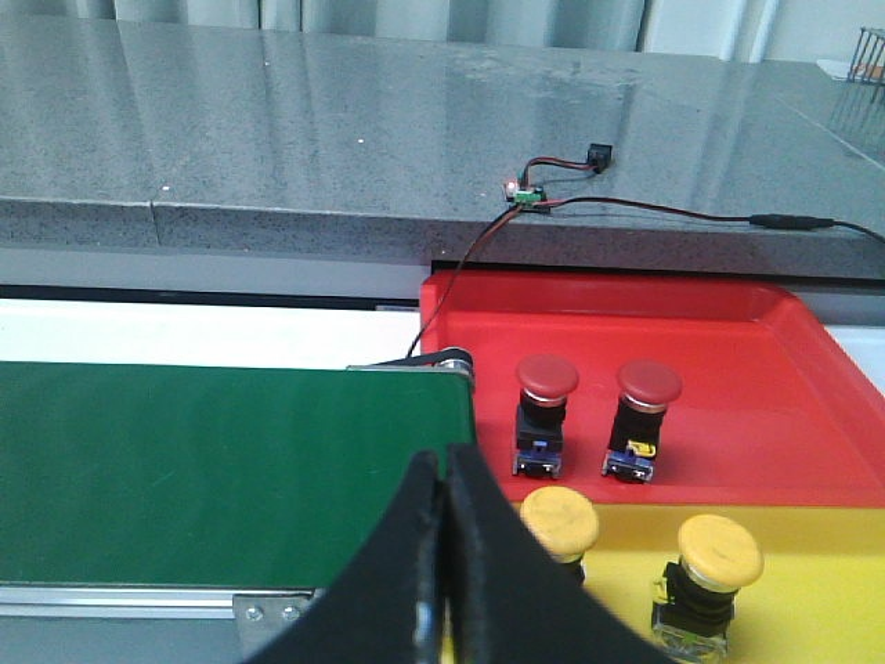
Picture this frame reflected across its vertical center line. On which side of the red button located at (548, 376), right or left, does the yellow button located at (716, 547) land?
left
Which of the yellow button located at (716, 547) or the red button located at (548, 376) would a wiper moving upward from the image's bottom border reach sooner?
the yellow button
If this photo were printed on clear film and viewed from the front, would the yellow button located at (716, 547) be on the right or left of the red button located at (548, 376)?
right
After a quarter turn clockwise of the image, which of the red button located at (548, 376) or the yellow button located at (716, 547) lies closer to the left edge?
the yellow button
